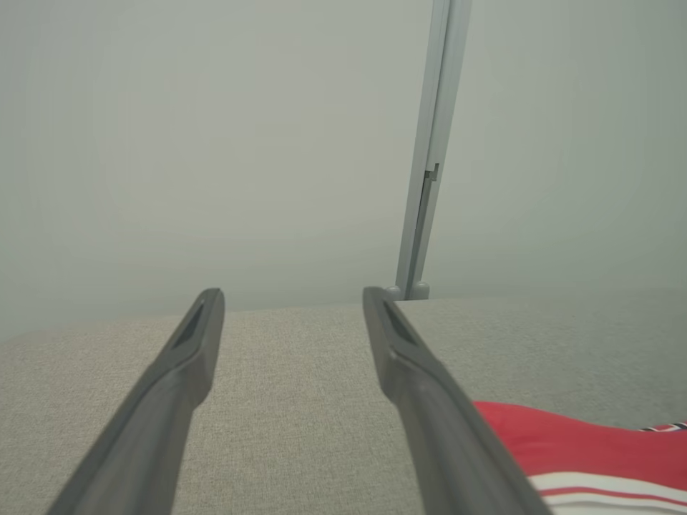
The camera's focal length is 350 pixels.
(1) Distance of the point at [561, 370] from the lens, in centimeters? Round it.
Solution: Somewhere near 35cm.
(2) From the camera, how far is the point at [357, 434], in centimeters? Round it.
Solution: That's 26cm.
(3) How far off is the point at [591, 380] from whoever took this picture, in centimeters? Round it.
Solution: Around 34cm.
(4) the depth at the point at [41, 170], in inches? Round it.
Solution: 21in, roughly.
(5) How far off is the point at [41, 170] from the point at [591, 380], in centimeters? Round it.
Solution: ~82cm
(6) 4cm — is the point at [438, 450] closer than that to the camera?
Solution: No.
